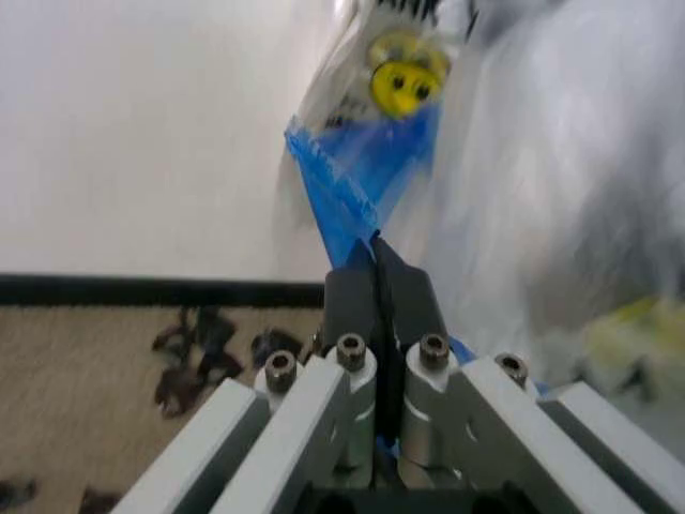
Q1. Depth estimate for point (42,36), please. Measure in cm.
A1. 35.9

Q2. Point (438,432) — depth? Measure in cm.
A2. 8.6

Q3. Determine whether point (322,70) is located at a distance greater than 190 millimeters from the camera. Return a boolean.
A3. true

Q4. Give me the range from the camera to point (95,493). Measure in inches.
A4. 16.9

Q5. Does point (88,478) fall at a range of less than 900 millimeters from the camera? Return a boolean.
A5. true

